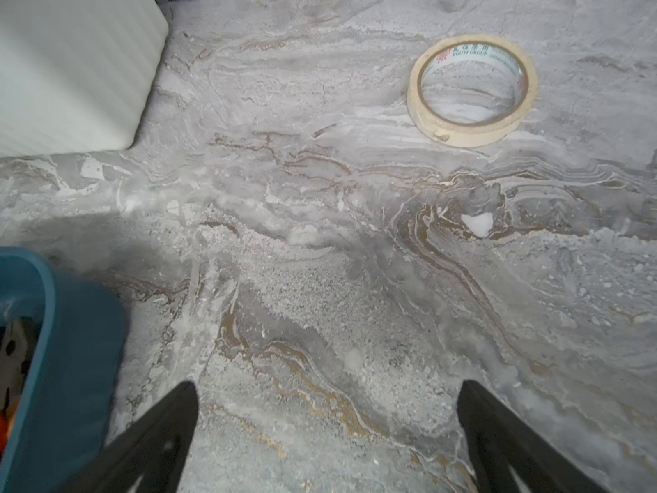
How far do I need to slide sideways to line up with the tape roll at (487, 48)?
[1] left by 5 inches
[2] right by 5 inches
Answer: 2
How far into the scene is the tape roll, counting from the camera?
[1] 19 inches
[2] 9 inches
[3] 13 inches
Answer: 2
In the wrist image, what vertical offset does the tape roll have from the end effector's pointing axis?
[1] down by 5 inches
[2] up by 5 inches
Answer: 2
